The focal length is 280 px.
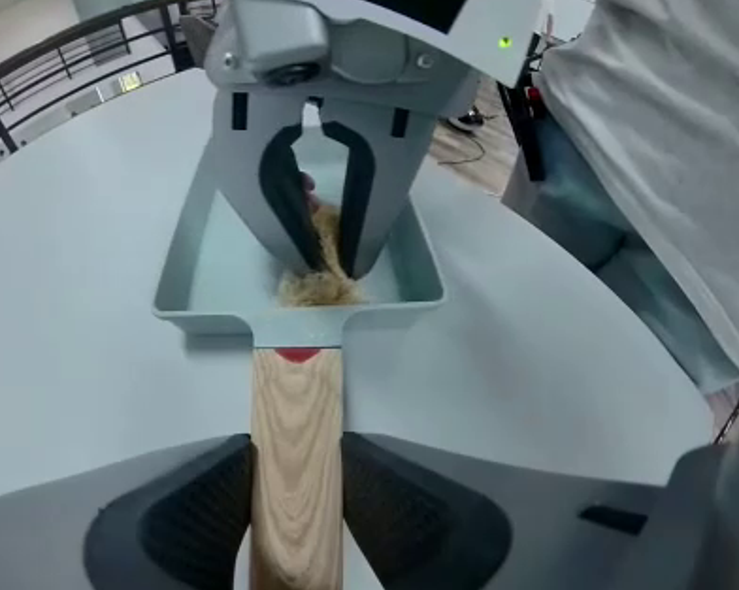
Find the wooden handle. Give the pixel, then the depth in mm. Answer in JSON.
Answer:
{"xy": [295, 426], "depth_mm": 101}

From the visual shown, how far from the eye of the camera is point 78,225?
184 mm

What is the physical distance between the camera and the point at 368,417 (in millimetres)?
153

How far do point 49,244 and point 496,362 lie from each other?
1.322ft

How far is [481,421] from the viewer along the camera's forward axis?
0.535 ft

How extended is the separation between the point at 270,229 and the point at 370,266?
0.057 m

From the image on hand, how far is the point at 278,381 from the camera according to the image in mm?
107

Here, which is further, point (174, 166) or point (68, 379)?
point (174, 166)

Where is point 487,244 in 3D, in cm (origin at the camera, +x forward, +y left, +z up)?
(24.9, -10.4, 4.4)

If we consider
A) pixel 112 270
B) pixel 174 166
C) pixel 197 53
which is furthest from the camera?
pixel 197 53

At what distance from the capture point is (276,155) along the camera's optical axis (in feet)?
0.363

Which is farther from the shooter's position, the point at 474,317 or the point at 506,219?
the point at 506,219

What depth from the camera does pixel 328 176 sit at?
261mm

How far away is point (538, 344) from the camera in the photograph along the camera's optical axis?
0.661 ft

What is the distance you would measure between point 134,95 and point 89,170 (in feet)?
0.988

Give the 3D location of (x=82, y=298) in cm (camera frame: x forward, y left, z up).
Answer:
(14.7, 21.6, -0.3)

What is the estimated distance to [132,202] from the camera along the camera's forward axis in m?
0.212
